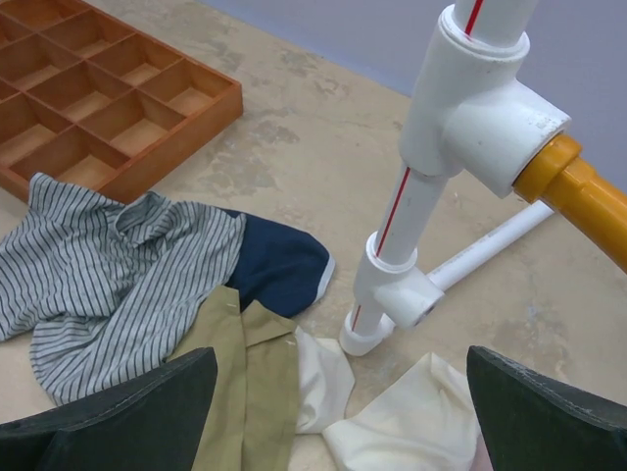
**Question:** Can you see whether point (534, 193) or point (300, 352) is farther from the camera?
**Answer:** Point (300, 352) is the farther one.

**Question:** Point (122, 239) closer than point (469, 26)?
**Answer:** No

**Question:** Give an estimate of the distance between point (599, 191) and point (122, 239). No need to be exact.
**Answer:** approx 41 centimetres

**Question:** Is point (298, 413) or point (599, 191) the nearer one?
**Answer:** I'd say point (599, 191).

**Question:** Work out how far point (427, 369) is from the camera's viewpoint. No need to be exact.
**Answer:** 40 centimetres.

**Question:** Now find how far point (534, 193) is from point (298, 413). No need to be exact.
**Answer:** It's about 28 centimetres.

